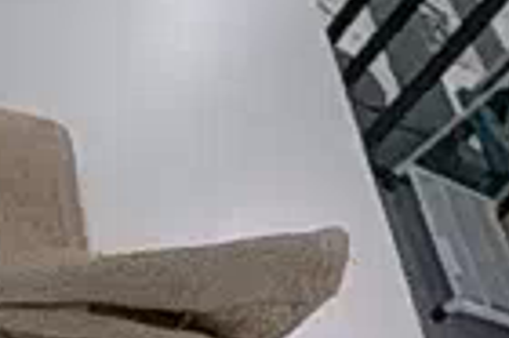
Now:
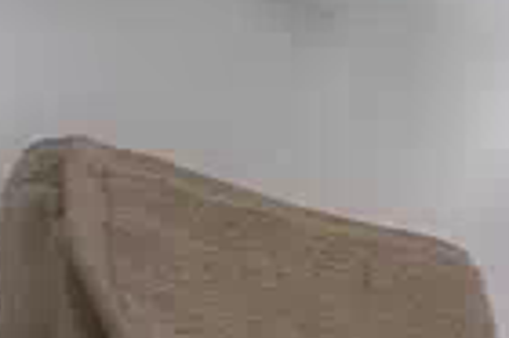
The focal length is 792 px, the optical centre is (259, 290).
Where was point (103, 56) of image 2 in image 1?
out of view
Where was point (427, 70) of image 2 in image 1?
out of view
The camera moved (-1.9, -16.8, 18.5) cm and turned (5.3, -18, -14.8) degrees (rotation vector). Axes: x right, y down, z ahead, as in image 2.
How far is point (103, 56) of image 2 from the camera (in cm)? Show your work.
In image 1: out of view, so can't triangulate
Estimated depth ≈ 35.2 cm
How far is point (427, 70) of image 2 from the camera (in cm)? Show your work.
In image 1: out of view, so can't triangulate
Estimated depth ≈ 48.5 cm
